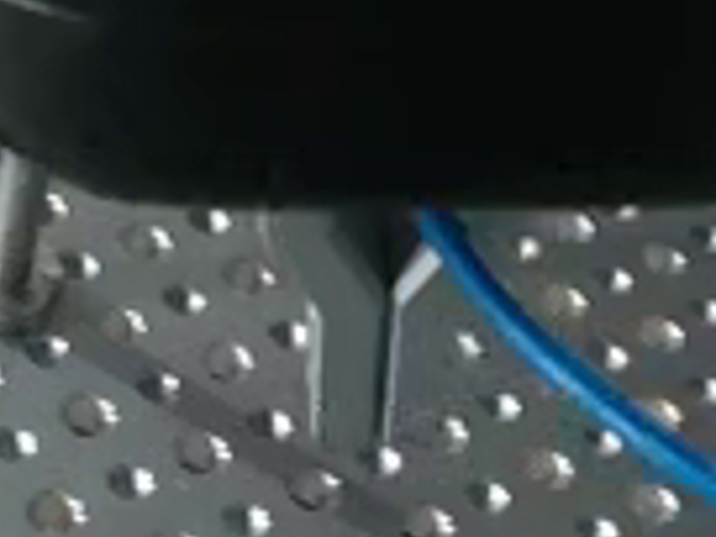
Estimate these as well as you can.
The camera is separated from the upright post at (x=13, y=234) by 10.2 inches.
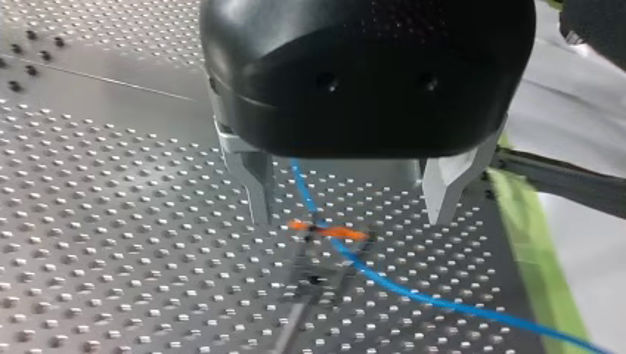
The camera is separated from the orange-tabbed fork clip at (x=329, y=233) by 15.8 inches.
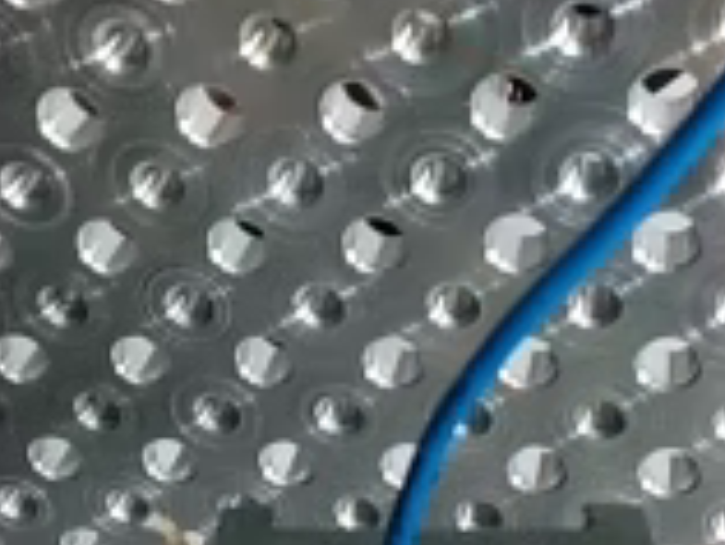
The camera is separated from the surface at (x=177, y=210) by 7.9 inches.
